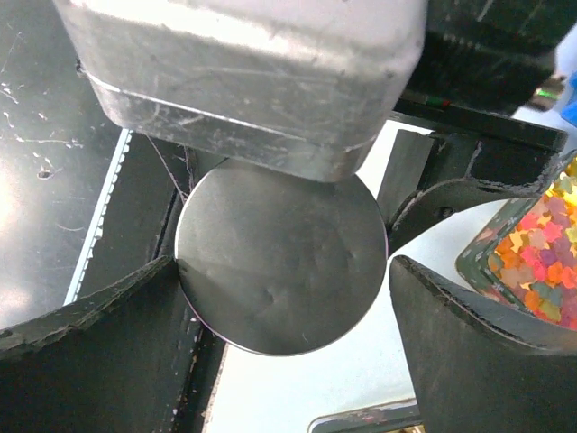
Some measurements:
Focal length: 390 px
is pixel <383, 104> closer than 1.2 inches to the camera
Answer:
No.
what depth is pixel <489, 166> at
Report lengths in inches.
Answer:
Around 3.8 inches.
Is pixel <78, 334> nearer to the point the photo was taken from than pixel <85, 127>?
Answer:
Yes.
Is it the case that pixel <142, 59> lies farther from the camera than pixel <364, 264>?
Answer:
No.
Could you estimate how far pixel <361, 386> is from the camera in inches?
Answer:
14.8 inches from the camera.
